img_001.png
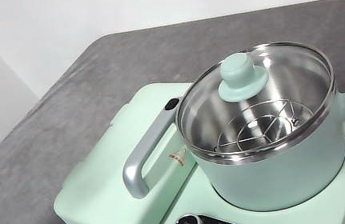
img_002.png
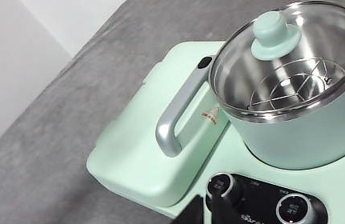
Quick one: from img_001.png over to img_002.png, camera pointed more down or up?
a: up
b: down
b
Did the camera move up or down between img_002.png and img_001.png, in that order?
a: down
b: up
b
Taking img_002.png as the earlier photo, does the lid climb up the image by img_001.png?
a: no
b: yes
a
